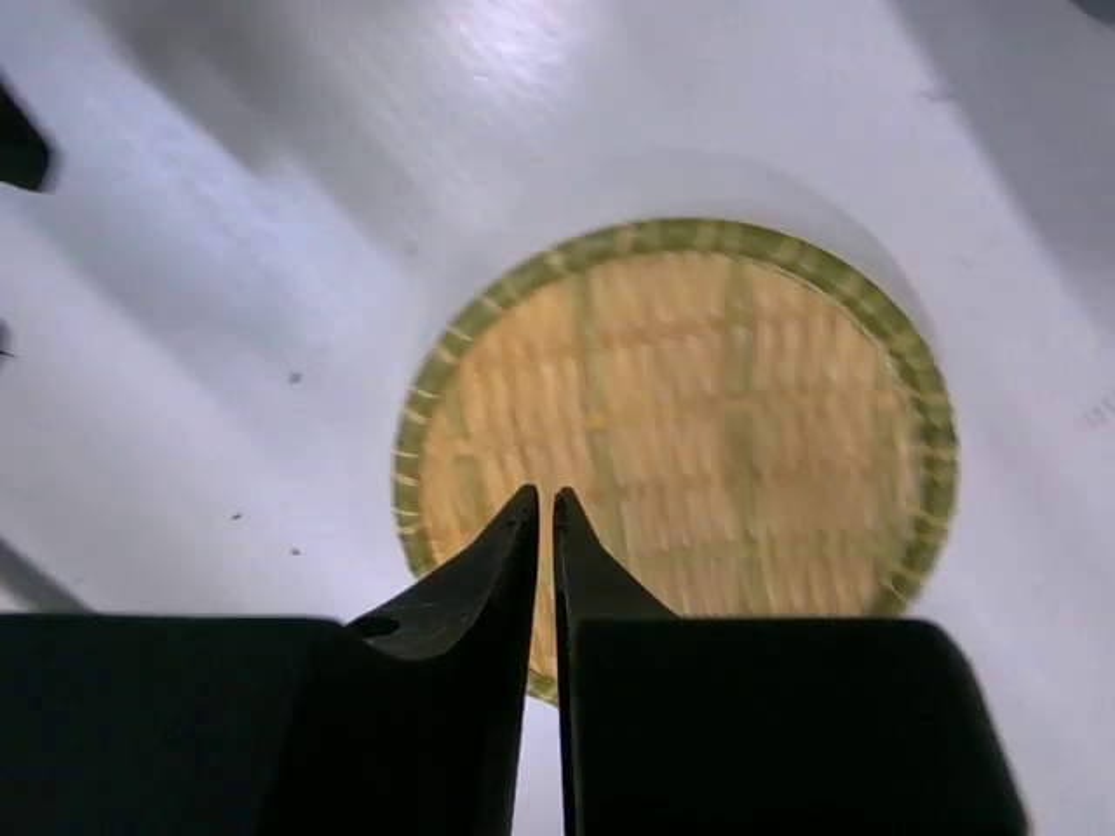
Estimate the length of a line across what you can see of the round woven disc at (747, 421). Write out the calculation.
Physical size ≈ 18.6 cm
Edge pixels: (395, 511), (937, 373)
Apparent size = √((937 − 395)² + (511 − 373)²) = 559 px
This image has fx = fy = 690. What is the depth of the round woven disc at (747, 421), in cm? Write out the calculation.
Depth = focal length × physical size ÷ apparent size = 690 × 18.6 ÷ 559 = 23.0 cm
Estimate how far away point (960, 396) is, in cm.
22.3
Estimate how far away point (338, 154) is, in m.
0.203
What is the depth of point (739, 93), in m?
0.194
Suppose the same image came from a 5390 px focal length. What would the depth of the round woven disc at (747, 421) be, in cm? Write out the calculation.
Depth = focal length × physical size ÷ apparent size = 5390 × 18.6 ÷ 559 = 179.3 cm
